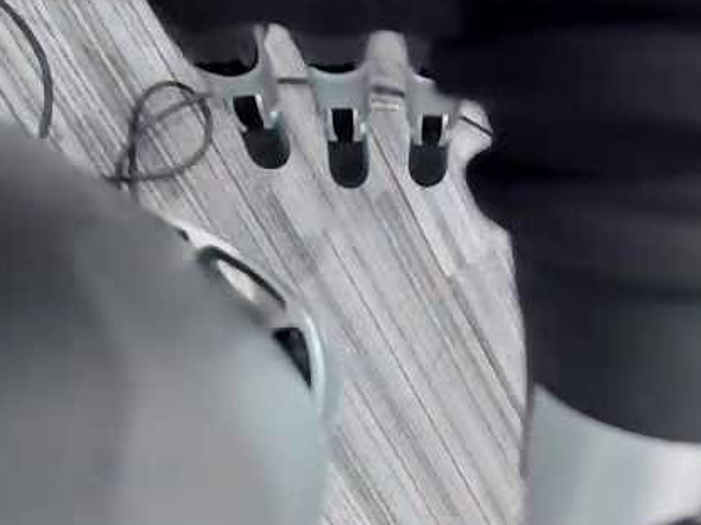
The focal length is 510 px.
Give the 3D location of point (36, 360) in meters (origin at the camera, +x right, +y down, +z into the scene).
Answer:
(-0.054, 0.017, 0.097)

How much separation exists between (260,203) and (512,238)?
594 mm

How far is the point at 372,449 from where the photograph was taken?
2.178 ft

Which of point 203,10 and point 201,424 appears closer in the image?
point 203,10

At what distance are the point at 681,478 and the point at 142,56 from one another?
649mm

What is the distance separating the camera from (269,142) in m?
0.166

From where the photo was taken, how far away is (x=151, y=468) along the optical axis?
111mm

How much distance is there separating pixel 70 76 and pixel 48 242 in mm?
542

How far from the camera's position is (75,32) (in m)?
0.575

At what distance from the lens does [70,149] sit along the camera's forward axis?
571mm

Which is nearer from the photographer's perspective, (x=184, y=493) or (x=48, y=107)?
(x=184, y=493)

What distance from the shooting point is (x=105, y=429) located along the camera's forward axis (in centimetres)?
10.3

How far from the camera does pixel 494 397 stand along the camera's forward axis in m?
0.721

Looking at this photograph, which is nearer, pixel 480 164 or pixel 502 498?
pixel 480 164

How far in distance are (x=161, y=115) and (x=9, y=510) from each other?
1.889 feet

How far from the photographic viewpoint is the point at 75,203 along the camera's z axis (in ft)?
0.464

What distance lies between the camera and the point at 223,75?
0.131 metres

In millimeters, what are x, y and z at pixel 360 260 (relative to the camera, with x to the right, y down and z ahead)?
(15, -1, 663)

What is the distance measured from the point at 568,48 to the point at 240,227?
59.5cm

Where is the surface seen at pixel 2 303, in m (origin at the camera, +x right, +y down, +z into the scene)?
(-0.061, 0.007, 0.098)

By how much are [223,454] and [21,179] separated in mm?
83

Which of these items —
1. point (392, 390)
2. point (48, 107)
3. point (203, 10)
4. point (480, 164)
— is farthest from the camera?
point (392, 390)

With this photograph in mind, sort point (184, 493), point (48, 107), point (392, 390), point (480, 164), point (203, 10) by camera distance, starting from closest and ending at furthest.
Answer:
point (480, 164), point (203, 10), point (184, 493), point (48, 107), point (392, 390)
